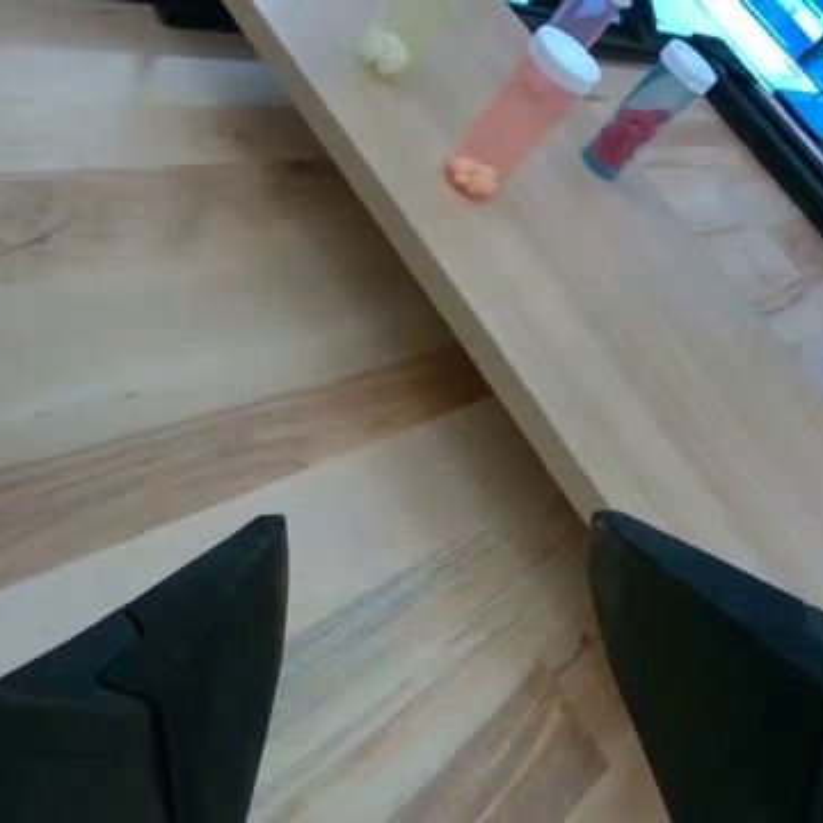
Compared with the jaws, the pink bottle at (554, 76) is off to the right.
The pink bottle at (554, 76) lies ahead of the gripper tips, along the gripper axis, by 18 centimetres.
